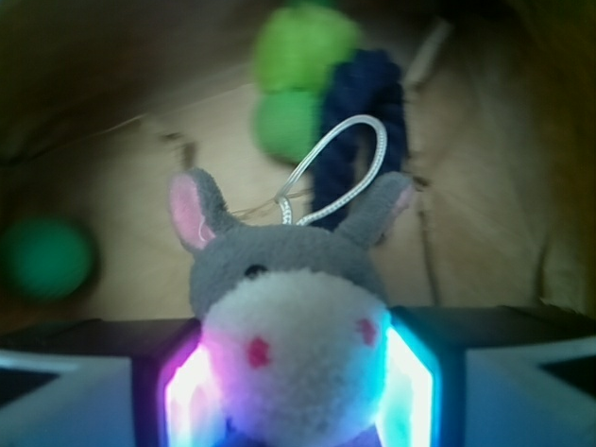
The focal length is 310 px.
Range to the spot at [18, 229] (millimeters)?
130 mm.
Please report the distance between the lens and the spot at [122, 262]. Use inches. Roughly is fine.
6 in.
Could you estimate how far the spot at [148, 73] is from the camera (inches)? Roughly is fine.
6 in.
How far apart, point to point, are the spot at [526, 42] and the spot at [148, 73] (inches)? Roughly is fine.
7 in.
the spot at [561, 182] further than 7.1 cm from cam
Yes.
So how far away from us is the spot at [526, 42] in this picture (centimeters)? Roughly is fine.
13 cm.
